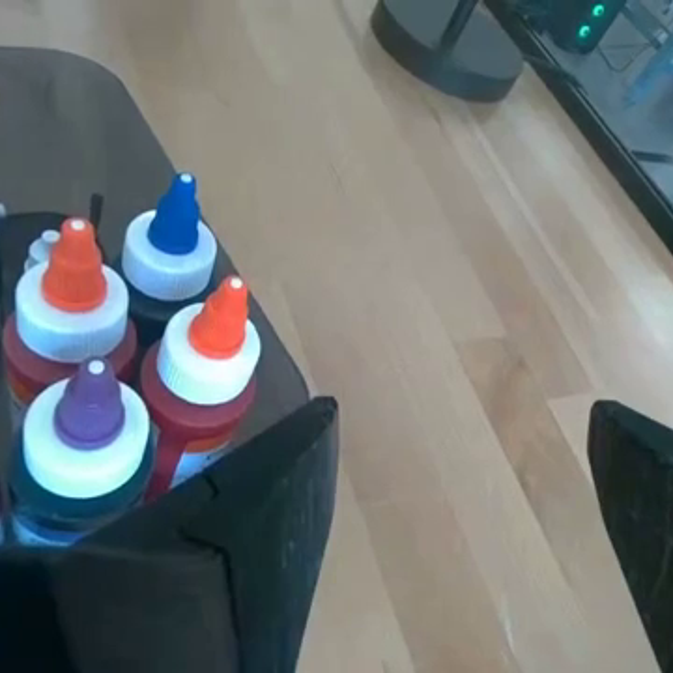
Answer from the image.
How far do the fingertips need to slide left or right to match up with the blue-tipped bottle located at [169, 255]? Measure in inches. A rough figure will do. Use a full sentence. Seen from the wrist camera, the blue-tipped bottle located at [169, 255] is offset from the fingertips by 3 in left.
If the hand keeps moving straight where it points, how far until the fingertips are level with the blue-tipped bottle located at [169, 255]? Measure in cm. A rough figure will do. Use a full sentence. Measured along the approach axis, the fingertips are short of the blue-tipped bottle located at [169, 255] by 8 cm.
